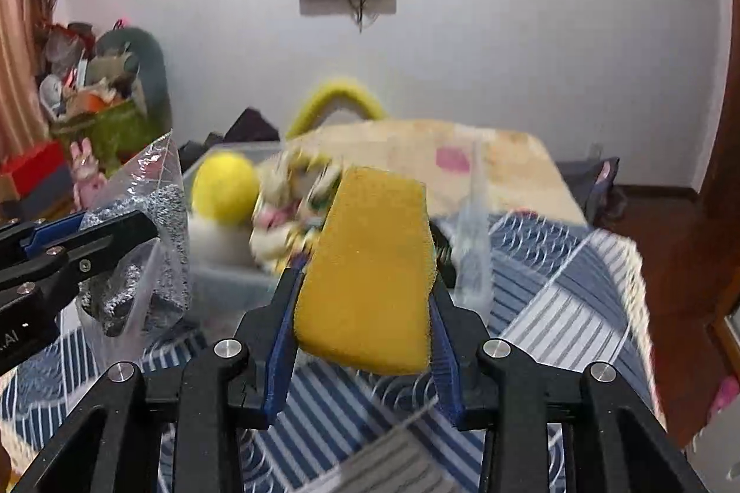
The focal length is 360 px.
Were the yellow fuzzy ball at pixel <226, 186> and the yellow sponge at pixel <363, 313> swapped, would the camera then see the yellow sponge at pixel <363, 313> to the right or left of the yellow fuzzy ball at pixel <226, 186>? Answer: Left
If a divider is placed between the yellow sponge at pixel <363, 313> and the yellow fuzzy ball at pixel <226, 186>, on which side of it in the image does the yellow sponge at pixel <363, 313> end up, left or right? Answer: Right
